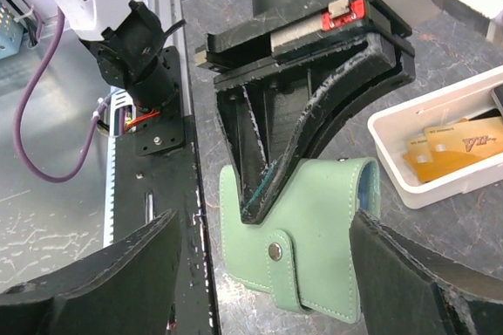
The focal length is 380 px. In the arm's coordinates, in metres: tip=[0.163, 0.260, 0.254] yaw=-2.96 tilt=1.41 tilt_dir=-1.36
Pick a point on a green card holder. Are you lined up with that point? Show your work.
Green card holder: at (288, 255)
Where the gripper would land if lowered straight down: (292, 261)
Error right in the image ≈ -0.002 m
Error up in the image ≈ 0.003 m
Image right, in the arm's axes = (cos(yaw), sin(yaw)) = (cos(-2.96), sin(-2.96)) = (-0.984, -0.181)
Image up, in the arm's axes = (-sin(yaw), cos(yaw)) = (0.181, -0.984)
Move = error right * image right + error up * image up = -0.002 * (-0.984, -0.181) + 0.003 * (0.181, -0.984) = (0.003, -0.003) m
New position = tip + move = (0.163, 0.260) + (0.003, -0.003) = (0.166, 0.257) m
Length of the move = sqrt(0.003^2 + (-0.003)^2) = 0.004 m
Lined up (within 0.02 m)? 0.004 < 0.02, so yes
